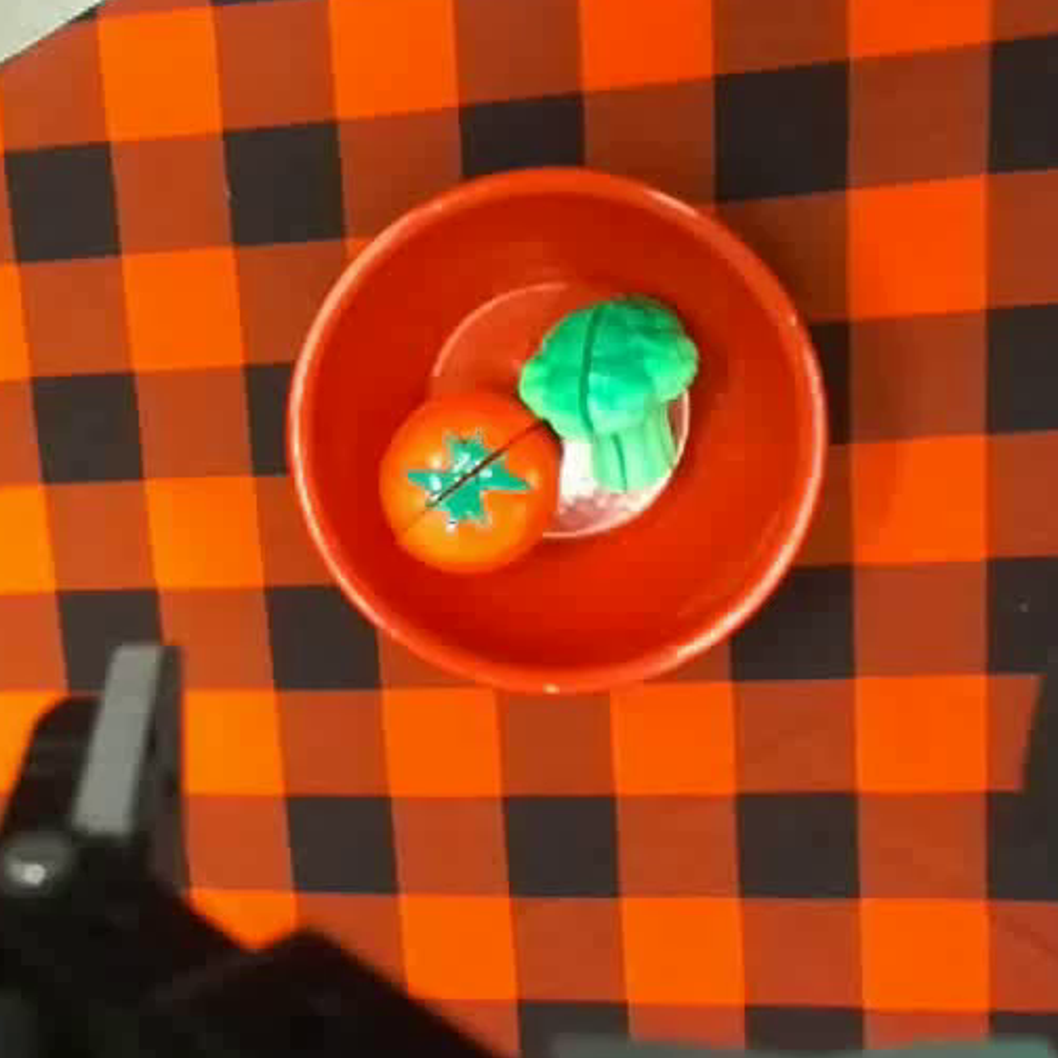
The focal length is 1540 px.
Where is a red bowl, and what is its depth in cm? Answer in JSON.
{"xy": [560, 226], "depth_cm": 50.8}
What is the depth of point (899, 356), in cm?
50.5
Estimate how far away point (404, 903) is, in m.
0.588
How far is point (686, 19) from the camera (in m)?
0.503
